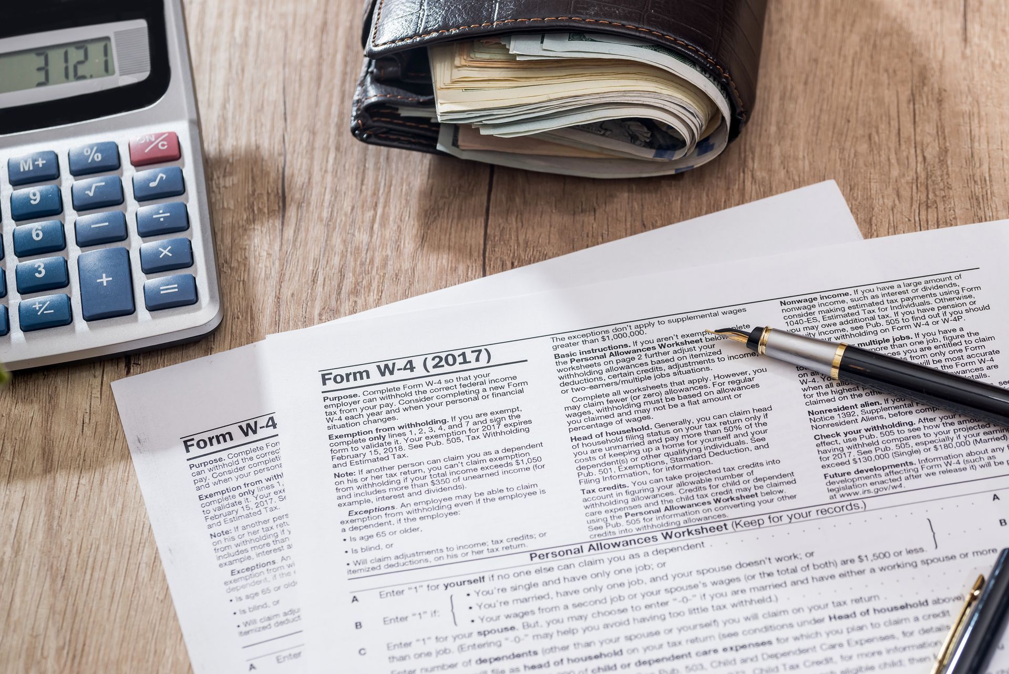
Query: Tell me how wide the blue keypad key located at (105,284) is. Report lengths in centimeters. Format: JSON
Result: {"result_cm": 1.5}
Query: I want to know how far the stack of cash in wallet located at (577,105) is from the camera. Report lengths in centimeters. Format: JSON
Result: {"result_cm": 31.2}
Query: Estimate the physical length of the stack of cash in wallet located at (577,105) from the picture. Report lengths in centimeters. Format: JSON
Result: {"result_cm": 8.7}
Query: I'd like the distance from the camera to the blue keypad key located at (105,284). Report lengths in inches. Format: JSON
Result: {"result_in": 12.4}
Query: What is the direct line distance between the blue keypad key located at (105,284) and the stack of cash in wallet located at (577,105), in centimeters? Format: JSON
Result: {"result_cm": 15.0}
